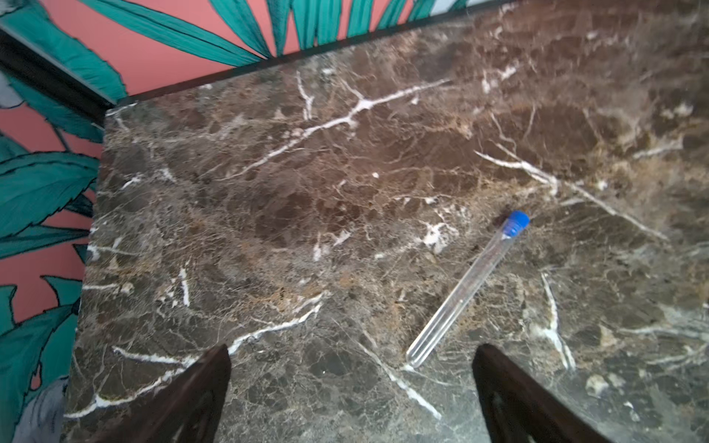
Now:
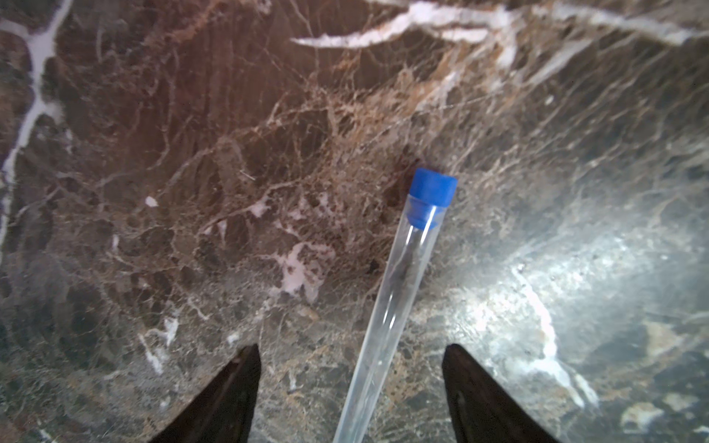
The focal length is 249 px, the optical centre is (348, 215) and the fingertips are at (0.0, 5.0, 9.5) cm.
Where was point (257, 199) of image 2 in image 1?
[431, 196]
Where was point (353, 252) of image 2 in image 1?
[468, 237]
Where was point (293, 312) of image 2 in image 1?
[423, 254]
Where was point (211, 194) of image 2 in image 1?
[408, 185]
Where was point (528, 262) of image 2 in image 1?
[549, 274]
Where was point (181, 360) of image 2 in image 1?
[336, 257]
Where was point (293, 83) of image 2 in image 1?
[468, 163]
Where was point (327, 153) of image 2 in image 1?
[472, 192]
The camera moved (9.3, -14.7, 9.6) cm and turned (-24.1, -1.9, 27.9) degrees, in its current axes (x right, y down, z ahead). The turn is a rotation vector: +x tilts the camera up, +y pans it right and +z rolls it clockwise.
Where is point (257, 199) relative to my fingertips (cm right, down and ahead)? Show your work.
Same point in image 1: (431, 196)
Lens distortion: small
With the camera's turn undone = (431, 196) rotated by (24.1, 1.9, -27.9) degrees = (405, 34)
Disparity in y = 34 − 199 = -165 px
Pixels from centre = 34 − 215 = -181 px
Depth = (focal length × move down − pixels from centre × move ahead) / disparity = (249 × (-14.7) − (-181) × 9.6) / (-165) = (-3660.3 − (-1737.6)) / (-165) = -1922.7 / (-165) = 11.7 cm
Right of the camera = (x − centre x) × depth / focal length = (257 − 348) × 11.7 / 249 = -4.3 cm
Down from the camera = (y − centre y) × depth / focal length = (199 − 215) × 11.7 / 249 = -0.8 cm
From the fingertips = (right, down, depth) − fingertips = (-4.3, -0.8, 11.7) − (0.0, 5.0, 9.5) = (-4.3, -5.8, 2.2) cm
Between the fingers? no
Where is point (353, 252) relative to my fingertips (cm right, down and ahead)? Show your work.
Same point in image 1: (468, 237)
Lens distortion: small
With the camera's turn undone = (468, 237) rotated by (24.1, 1.9, -27.9) degrees = (460, 62)
Disparity in y = 62 − 252 = -190 px
Pixels from centre = 62 − 215 = -153 px
Depth = (focal length × move down − pixels from centre × move ahead) / disparity = (249 × (-14.7) − (-153) × 9.6) / (-190) = (-3660.3 − (-1468.8)) / (-190) = -2191.5 / (-190) = 11.5 cm
Right of the camera = (x − centre x) × depth / focal length = (353 − 348) × 11.5 / 249 = 0.2 cm
Down from the camera = (y − centre y) × depth / focal length = (252 − 215) × 11.5 / 249 = 1.7 cm
From the fingertips = (right, down, depth) − fingertips = (0.2, 1.7, 11.5) − (0.0, 5.0, 9.5) = (0.2, -3.3, 2.0) cm
Between the fingers? no
